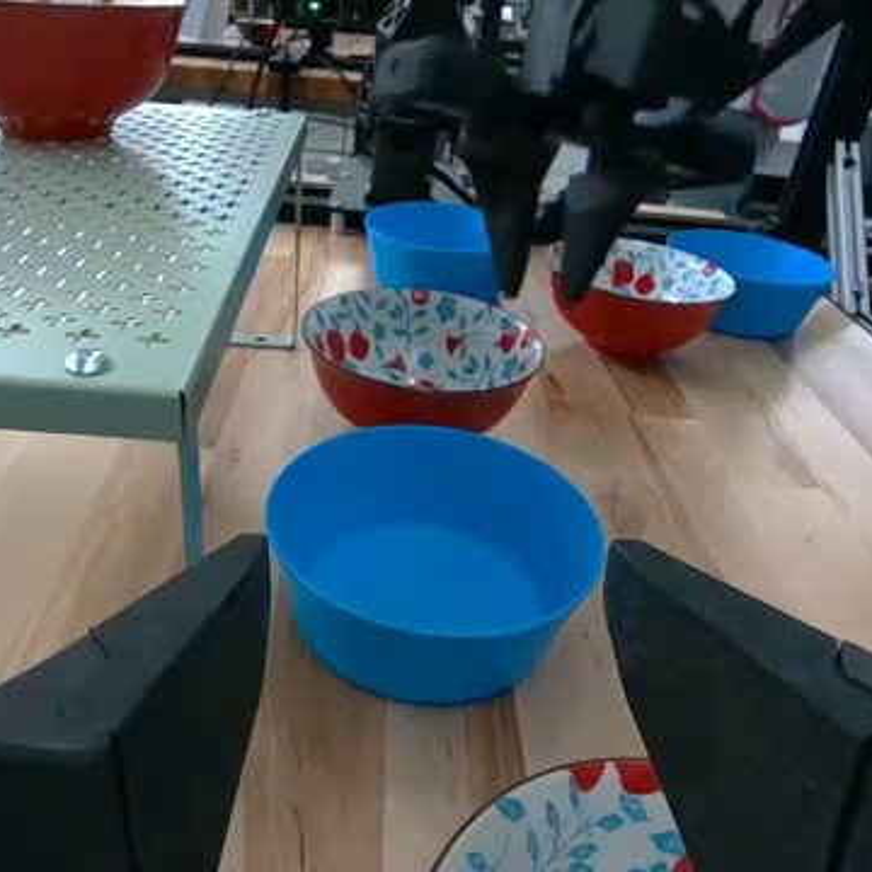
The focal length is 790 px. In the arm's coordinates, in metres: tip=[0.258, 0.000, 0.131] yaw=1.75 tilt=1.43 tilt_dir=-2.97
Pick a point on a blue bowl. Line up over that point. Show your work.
Blue bowl: pixel (434, 558)
Going straight down, the gripper lands: below the image
Error right in the image: about 0.020 m
Error up in the image: about 0.180 m
Image right, in the arm's axes = (cos(yaw), sin(yaw)) = (cos(1.75), sin(1.75)) = (-0.178, 0.984)
Image up, in the arm's axes = (-sin(yaw), cos(yaw)) = (-0.984, -0.178)
Move = error right * image right + error up * image up = 0.020 * (-0.178, 0.984) + 0.180 * (-0.984, -0.178) = (-0.181, -0.012) m
Target = tip + move = (0.258, 0.000) + (-0.181, -0.012) = (0.077, -0.012) m
Distance to move = sqrt((-0.181)^2 + (-0.012)^2) = 0.181 m
Already lined up (within 0.02 m)? 0.181 >= 0.02, so no
